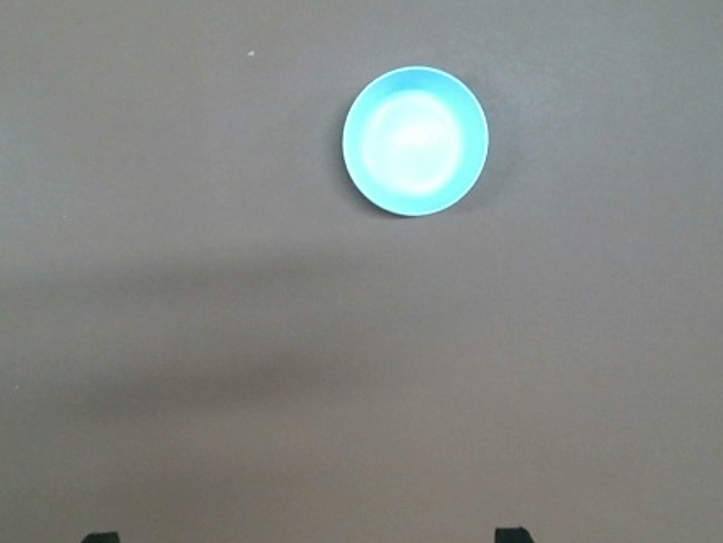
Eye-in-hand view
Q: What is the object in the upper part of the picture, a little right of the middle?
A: It is a round, light blue bowl.
Q: Checking: how far is the blue bowl at (416, 141) from my camera right now? [centimeters]
A: 57.0 centimeters.
Q: Find the distance between the point at (399, 41) and the blue bowl at (416, 141). [centimeters]
A: ~8.6 centimeters
Q: Depth of the point at (632, 252) from the viewer? [centimeters]
A: 58.5 centimeters from the camera.
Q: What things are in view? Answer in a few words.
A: A light blue bowl, a grey-brown surface and two black gripper tips.
Q: How far does the point at (277, 180) lie from the point of view of this shot? [centimeters]
A: It's roughly 57.8 centimeters from the lens.
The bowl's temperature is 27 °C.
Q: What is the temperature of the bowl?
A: The bowl's temperature is 27 °C.
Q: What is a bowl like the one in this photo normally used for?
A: It is normally used for holding food.
